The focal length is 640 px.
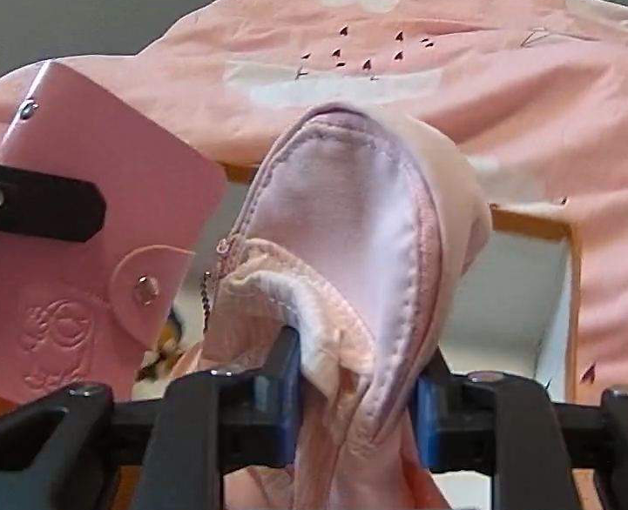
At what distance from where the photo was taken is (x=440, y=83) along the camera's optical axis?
0.617 m

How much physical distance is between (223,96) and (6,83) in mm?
246

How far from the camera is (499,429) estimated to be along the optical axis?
0.084 metres

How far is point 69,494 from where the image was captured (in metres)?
0.069

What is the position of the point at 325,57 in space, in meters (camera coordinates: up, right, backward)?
(0.246, 0.013, -0.796)

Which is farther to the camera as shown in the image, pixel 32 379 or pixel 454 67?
pixel 454 67

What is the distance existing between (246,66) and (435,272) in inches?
23.98

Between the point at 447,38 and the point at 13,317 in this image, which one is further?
the point at 447,38

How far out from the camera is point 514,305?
0.422 meters

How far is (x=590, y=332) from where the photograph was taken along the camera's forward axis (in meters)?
0.444

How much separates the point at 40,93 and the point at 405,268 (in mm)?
136

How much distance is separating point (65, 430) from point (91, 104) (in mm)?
141

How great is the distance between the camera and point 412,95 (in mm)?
608

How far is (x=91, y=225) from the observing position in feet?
0.635

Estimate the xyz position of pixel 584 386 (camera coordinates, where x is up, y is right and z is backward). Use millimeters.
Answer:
(-96, 188, -428)

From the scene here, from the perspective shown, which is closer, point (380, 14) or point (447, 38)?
point (447, 38)

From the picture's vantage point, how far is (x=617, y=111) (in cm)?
52.5
